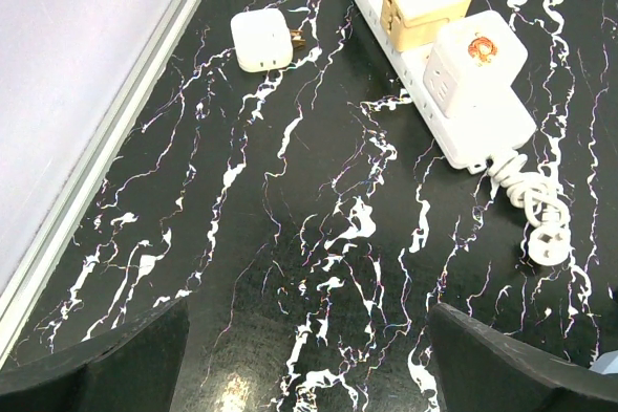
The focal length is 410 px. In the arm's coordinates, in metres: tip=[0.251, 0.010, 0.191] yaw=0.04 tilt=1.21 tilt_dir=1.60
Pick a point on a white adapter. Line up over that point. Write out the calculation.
White adapter: at (262, 37)
Going straight down, the gripper lands at: (309, 358)
Offset right in the image ≈ -0.052 m
Offset up in the image ≈ 0.311 m
Image right, in the arm's axes = (cos(yaw), sin(yaw)) = (cos(0.04), sin(0.04)) = (0.999, 0.040)
Image up, in the arm's axes = (-sin(yaw), cos(yaw)) = (-0.040, 0.999)
Move = offset right × image right + offset up × image up = -0.052 × (0.999, 0.040) + 0.311 × (-0.040, 0.999) = (-0.064, 0.309) m
Goal = tip + move = (0.251, 0.010) + (-0.064, 0.309) = (0.187, 0.319) m
Distance to move = √((-0.064)² + 0.309²) = 0.316 m
Lined up before the move (within 0.02 m)? 0.316 ≥ 0.02, so no
